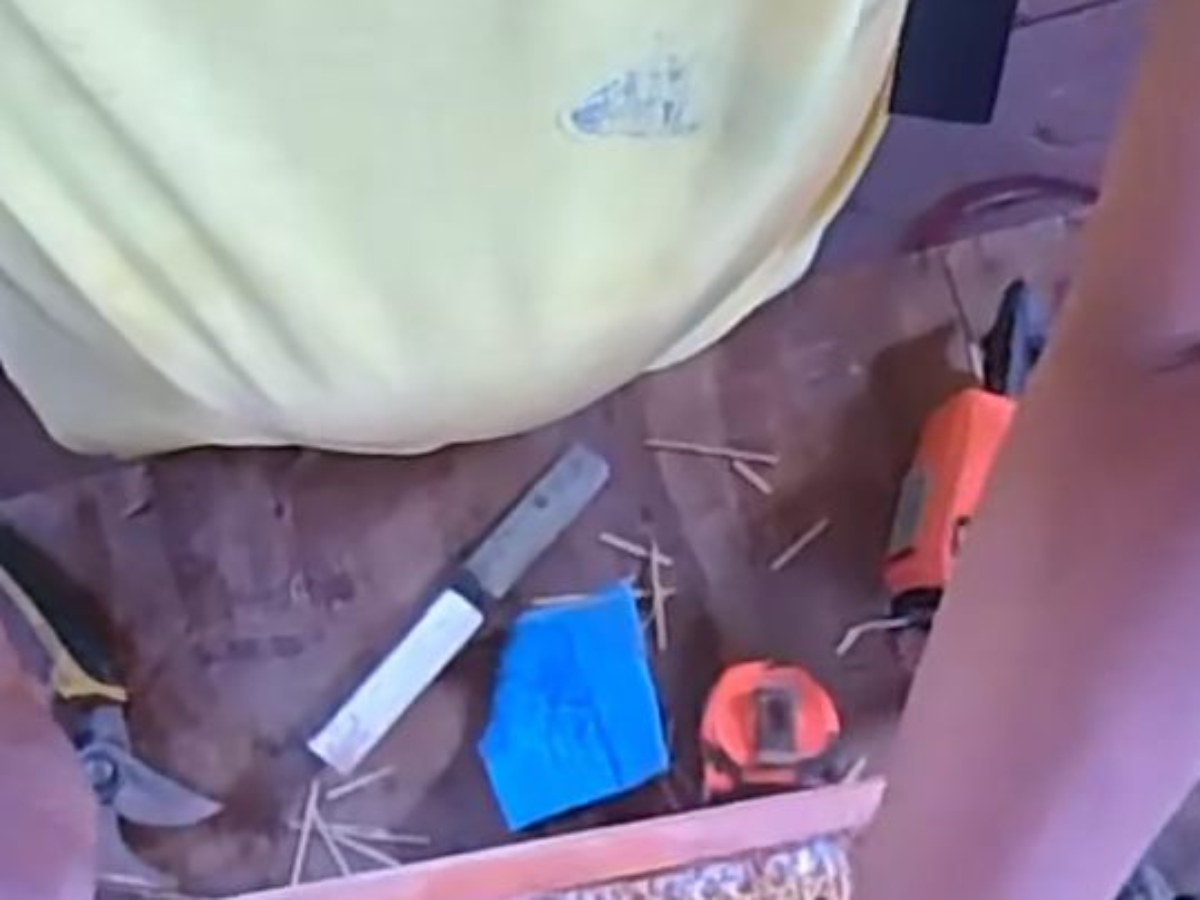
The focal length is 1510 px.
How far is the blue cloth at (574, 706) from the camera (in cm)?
68.7
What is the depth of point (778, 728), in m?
0.665
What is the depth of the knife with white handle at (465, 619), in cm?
69.6
